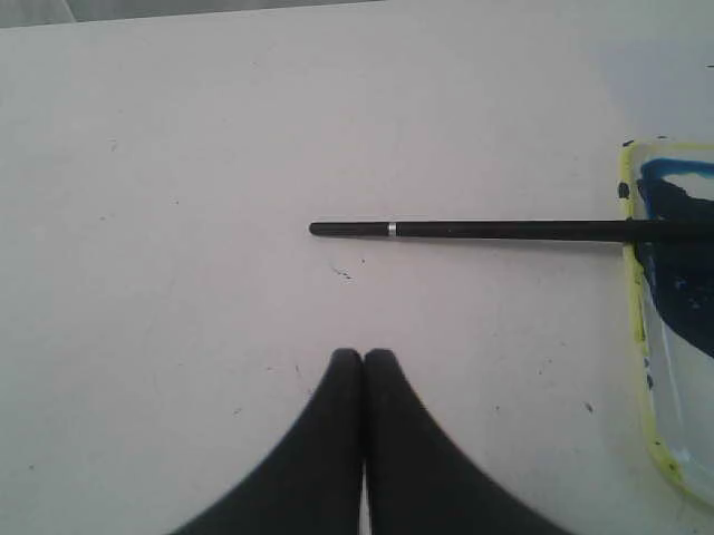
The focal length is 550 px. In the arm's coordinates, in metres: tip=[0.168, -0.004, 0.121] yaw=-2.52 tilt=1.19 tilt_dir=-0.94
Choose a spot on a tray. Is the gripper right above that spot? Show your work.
Tray: pixel (640, 323)
Where the gripper would land: below the picture
Offset right in the picture ≈ 0.132 m
Offset up in the picture ≈ 0.106 m
Picture right, in the arm's axes = (cos(yaw), sin(yaw)) = (cos(-2.52), sin(-2.52)) = (-0.813, -0.582)
Picture up, in the arm's axes = (-sin(yaw), cos(yaw)) = (0.582, -0.813)
Move = offset right · picture right + offset up · picture up = 0.132 · (-0.813, -0.582) + 0.106 · (0.582, -0.813) = (-0.046, -0.163) m
Goal = tip + move = (0.168, -0.004) + (-0.046, -0.163) = (0.122, -0.167) m
Length of the move = √((-0.046)² + (-0.163)²) = 0.169 m
Lined up (within 0.02 m)? 0.169 ≥ 0.02, so no
